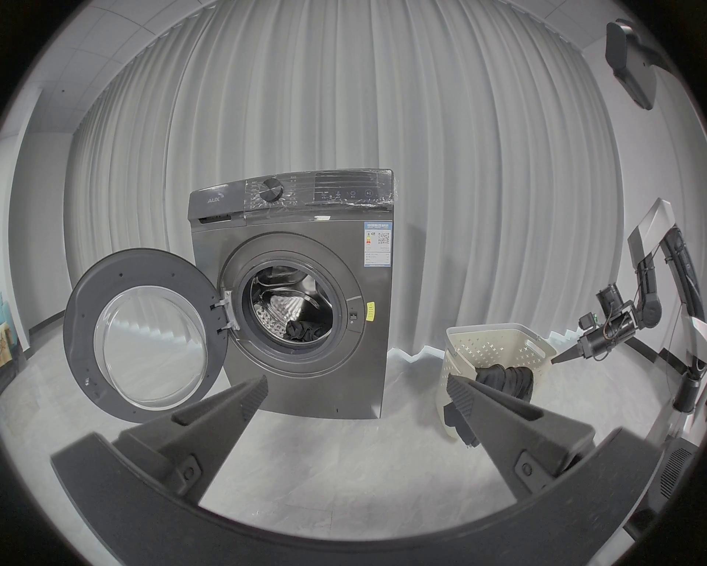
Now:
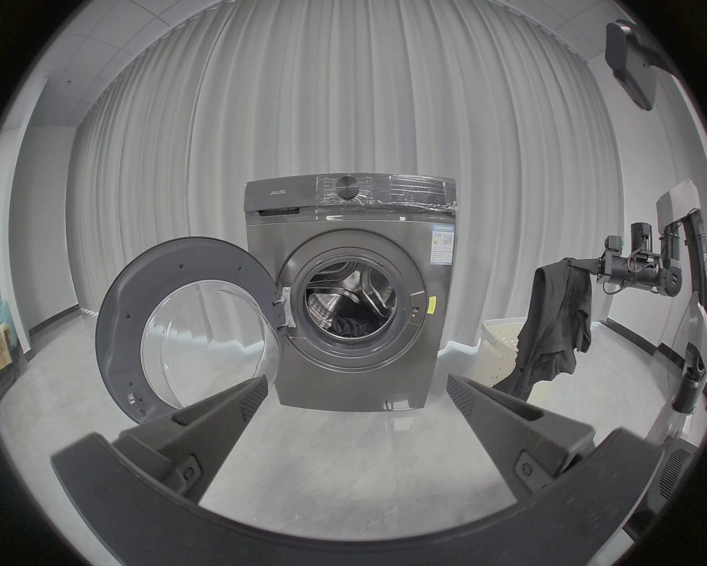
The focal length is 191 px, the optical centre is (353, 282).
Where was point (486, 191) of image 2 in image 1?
[460, 185]
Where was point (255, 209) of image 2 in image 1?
[196, 217]
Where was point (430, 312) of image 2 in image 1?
[369, 319]
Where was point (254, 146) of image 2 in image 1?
[220, 151]
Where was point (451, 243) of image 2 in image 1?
[388, 242]
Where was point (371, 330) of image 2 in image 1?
[319, 335]
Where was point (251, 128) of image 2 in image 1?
[218, 134]
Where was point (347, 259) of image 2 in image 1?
[276, 263]
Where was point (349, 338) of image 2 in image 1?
[295, 343]
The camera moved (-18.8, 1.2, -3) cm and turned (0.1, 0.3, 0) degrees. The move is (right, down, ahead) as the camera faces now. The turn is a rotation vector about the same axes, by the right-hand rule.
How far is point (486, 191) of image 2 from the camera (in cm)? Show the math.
Same point in image 1: (460, 185)
Lens distortion: too large to triangulate
Estimated depth ≈ 81.4 cm
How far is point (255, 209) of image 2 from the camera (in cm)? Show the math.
Same point in image 1: (196, 217)
Lens distortion: too large to triangulate
Estimated depth ≈ 46.9 cm
